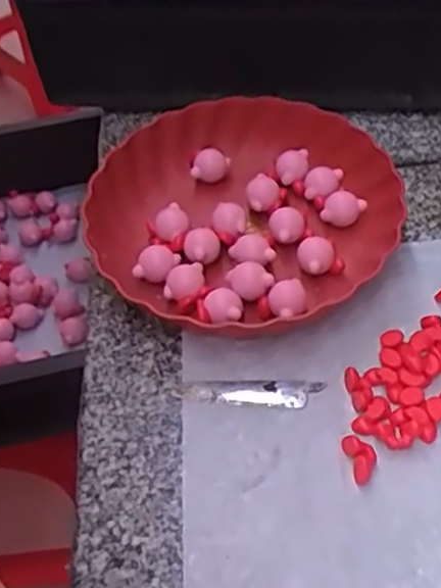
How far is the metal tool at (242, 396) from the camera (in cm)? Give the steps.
Edge pixels: (177, 391), (321, 391)
Physical span across the view: about 10.1 cm
Span in pixels = 321 - 177 = 144 px
Focal length: about 680 px
Distance from the camera = focal length * physical span / span in pixels = 680 * 10.1 / 144 = 47.7 cm
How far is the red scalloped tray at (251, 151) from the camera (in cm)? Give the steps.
Edge pixels: (80, 210), (407, 210)
Physical span across the view: about 26.7 cm
Span in pixels = 407 - 80 = 327 px
Distance from the camera = focal length * physical span / span in pixels = 680 * 26.7 / 327 = 55.5 cm
